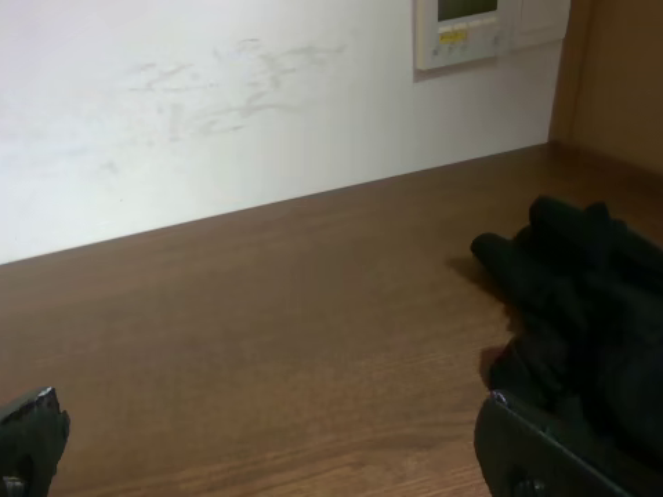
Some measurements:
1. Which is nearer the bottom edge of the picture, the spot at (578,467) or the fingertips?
The spot at (578,467)
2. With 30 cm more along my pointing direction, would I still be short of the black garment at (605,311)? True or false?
False
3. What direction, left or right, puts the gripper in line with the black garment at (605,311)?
Right
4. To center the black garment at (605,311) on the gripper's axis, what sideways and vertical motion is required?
Right 22.0 cm, then down 8.9 cm
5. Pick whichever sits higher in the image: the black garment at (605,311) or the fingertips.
The black garment at (605,311)
